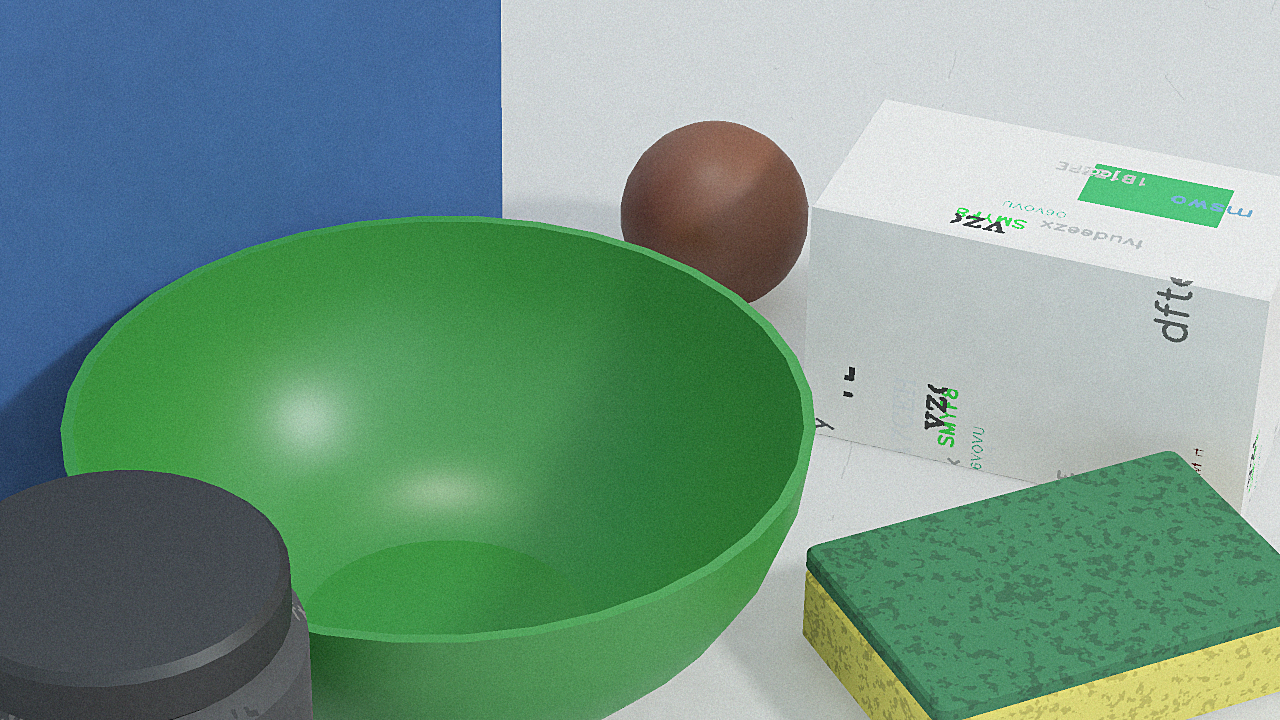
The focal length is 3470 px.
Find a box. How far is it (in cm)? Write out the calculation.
Position in the image: (1044, 302)
Edges: (1014, 478), (1080, 138)
Apparent size = √((1080 − 1014)² + (478 − 138)²) = 346 px
Actual size ≈ 9.8 cm
Depth = focal length × actual size / apparent size = 3470 × 9.8 / 346 = 98.3 cm
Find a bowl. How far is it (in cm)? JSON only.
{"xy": [471, 453], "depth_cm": 96.1}
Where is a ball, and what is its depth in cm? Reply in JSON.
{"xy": [719, 205], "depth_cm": 101.7}
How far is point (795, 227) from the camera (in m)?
1.03
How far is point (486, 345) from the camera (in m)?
0.96
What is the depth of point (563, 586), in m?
0.93
